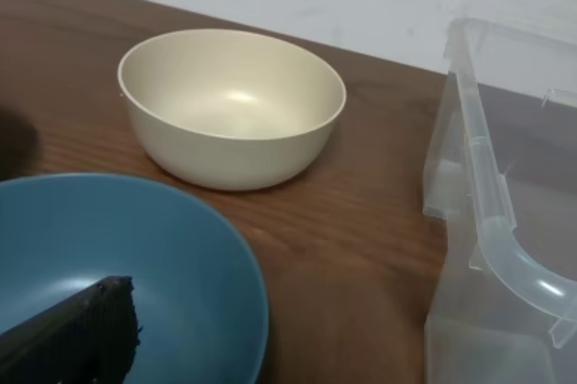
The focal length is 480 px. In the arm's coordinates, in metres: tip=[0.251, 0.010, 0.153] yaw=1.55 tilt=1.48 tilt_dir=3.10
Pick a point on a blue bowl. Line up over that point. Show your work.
Blue bowl: pixel (15, 243)
Going straight down, the gripper lands: below the picture
Error right in the picture ≈ -0.146 m
Error up in the picture ≈ 0.114 m
Picture right, in the arm's axes = (cos(yaw), sin(yaw)) = (cos(1.55), sin(1.55)) = (0.021, 1.000)
Picture up, in the arm's axes = (-sin(yaw), cos(yaw)) = (-1.000, 0.021)
Move = error right × picture right + error up × picture up = -0.146 × (0.021, 1.000) + 0.114 × (-1.000, 0.021) = (-0.117, -0.144) m
Target = tip + move = (0.251, 0.010) + (-0.117, -0.144) = (0.134, -0.134) m
Distance to move = √((-0.117)² + (-0.144)²) = 0.186 m
Already lined up (within 0.02 m)? 0.186 ≥ 0.02, so no
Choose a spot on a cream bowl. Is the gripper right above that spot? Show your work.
Cream bowl: pixel (236, 98)
Going straight down, the gripper lands: below the picture
Error right in the picture ≈ -0.076 m
Error up in the picture ≈ 0.323 m
Picture right, in the arm's axes = (cos(yaw), sin(yaw)) = (cos(1.55), sin(1.55)) = (0.021, 1.000)
Picture up, in the arm's axes = (-sin(yaw), cos(yaw)) = (-1.000, 0.021)
Move = error right × picture right + error up × picture up = -0.076 × (0.021, 1.000) + 0.323 × (-1.000, 0.021) = (-0.325, -0.069) m
Target = tip + move = (0.251, 0.010) + (-0.325, -0.069) = (-0.074, -0.059) m
Distance to move = √((-0.325)² + (-0.069)²) = 0.332 m
Lined up (within 0.02 m)? 0.332 ≥ 0.02, so no
